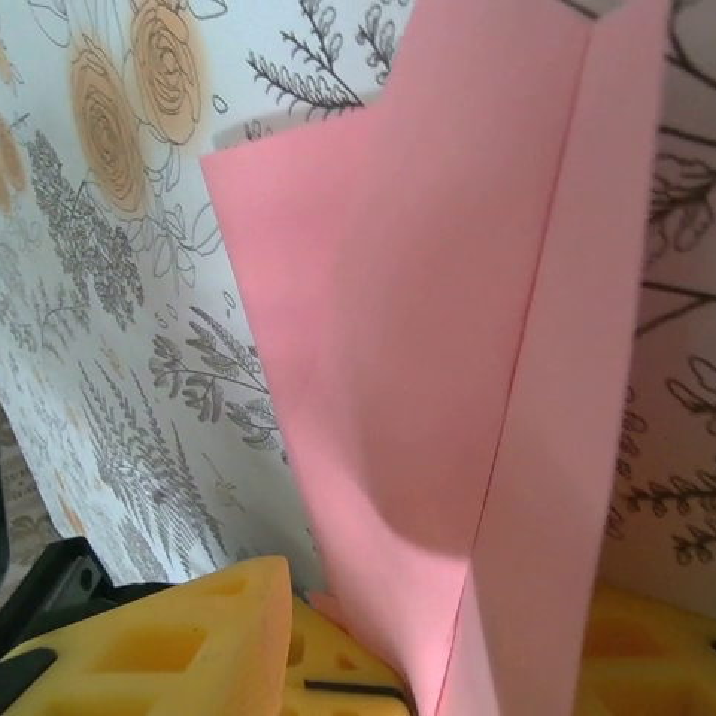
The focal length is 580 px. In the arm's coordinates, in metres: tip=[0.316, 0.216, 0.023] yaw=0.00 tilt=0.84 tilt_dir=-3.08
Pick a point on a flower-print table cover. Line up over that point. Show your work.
Flower-print table cover: at (55, 123)
Where the gripper would land: (419, 550)
Error right in the picture ~ -0.149 m
Error up in the picture ~ 0.059 m
Picture right, in the arm's axes = (cos(yaw), sin(yaw)) = (cos(0.00), sin(0.00)) = (1.000, 0.000)
Picture up, in the arm's axes = (-sin(yaw), cos(yaw)) = (0.000, 1.000)
Move = error right * picture right + error up * picture up = -0.149 * (1.000, 0.000) + 0.059 * (0.000, 1.000) = (-0.149, 0.059) m
New position = tip + move = (0.316, 0.216) + (-0.149, 0.059) = (0.167, 0.275) m
Distance to move = sqrt((-0.149)**2 + 0.059**2) = 0.160 m
Lined up before moving (within 0.02 m)? 0.160 >= 0.02, so no
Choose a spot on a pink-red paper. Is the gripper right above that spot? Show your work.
Pink-red paper: at (433, 245)
Where the gripper would land: (419, 550)
Error right in the picture ~ 0.000 m
Error up in the picture ~ 0.053 m
Picture right, in the arm's axes = (cos(yaw), sin(yaw)) = (cos(0.00), sin(0.00)) = (1.000, 0.000)
Picture up, in the arm's axes = (-sin(yaw), cos(yaw)) = (0.000, 1.000)
Move = error right * picture right + error up * picture up = 0.000 * (1.000, 0.000) + 0.053 * (0.000, 1.000) = (0.000, 0.053) m
New position = tip + move = (0.316, 0.216) + (0.000, 0.053) = (0.316, 0.269) m
Distance to move = sqrt(0.000**2 + 0.053**2) = 0.053 m
Lined up (within 0.02 m)? 0.053 >= 0.02, so no
